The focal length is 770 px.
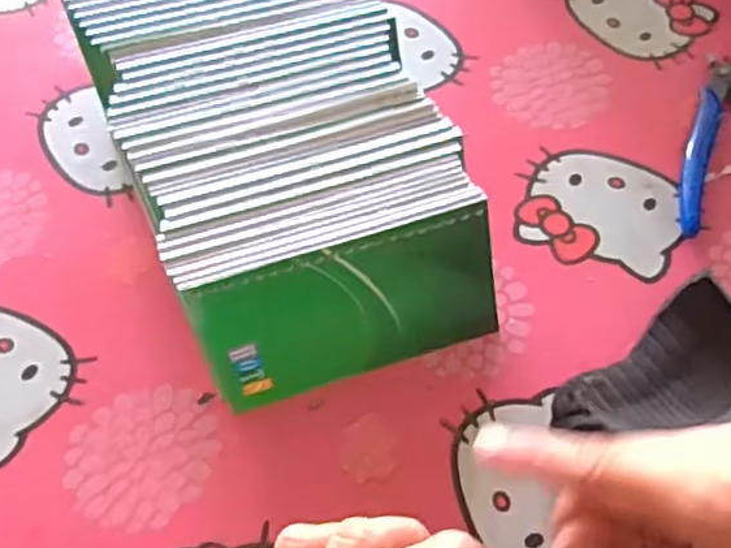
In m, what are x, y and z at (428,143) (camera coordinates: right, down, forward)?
(0.028, -0.058, 0.338)

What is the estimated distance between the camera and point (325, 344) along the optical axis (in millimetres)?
352

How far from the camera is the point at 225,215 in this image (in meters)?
0.329

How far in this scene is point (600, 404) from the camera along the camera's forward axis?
0.339 metres

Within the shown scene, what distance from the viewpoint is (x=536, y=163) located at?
414 millimetres

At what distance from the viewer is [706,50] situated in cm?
43.6

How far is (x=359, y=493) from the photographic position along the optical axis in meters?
0.349

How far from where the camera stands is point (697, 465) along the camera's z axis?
0.745 feet

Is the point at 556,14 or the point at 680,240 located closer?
the point at 680,240

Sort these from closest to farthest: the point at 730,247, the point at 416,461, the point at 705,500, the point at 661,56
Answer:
the point at 705,500 → the point at 416,461 → the point at 730,247 → the point at 661,56

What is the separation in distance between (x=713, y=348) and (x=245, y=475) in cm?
21.9

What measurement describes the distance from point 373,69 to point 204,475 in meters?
0.200

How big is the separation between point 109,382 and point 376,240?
0.492 feet

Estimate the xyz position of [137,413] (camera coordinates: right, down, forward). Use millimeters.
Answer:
(-105, 64, 369)

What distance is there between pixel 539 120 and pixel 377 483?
0.214m

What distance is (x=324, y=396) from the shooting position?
36.8cm

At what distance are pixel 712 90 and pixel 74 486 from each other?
1.254 ft

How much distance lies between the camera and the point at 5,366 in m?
0.381

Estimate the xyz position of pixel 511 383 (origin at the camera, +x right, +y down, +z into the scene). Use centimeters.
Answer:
(6.9, 5.1, 36.4)

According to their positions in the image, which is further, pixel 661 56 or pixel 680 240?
pixel 661 56

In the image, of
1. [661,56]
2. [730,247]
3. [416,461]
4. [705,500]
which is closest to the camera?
[705,500]

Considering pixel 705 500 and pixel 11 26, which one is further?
pixel 11 26

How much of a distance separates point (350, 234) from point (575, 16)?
23.8cm
